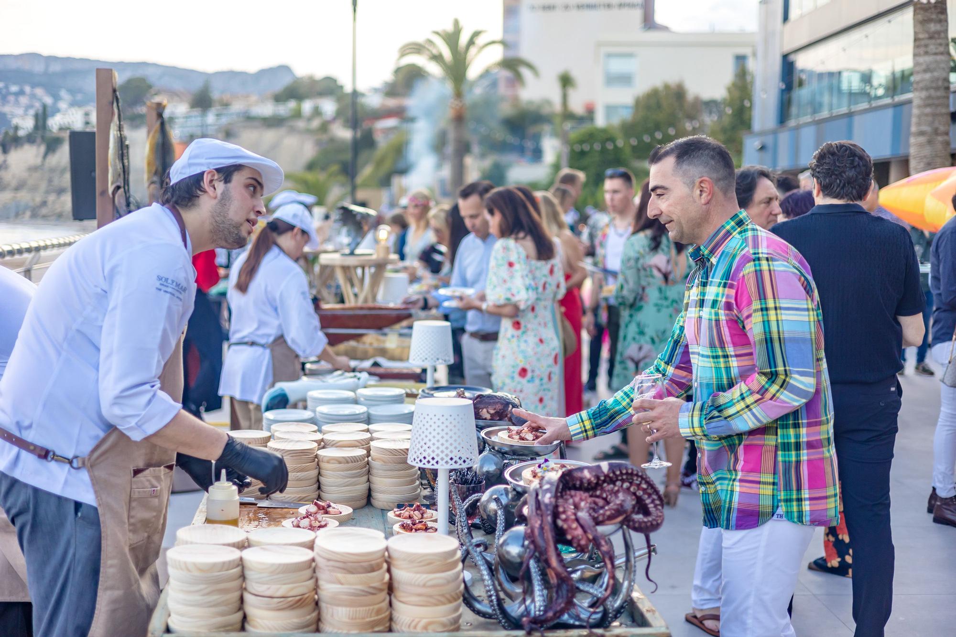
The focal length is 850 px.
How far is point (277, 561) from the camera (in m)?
1.830
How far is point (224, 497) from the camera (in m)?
2.354
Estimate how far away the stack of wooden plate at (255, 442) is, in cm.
293.0
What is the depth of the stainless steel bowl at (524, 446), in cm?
247.1
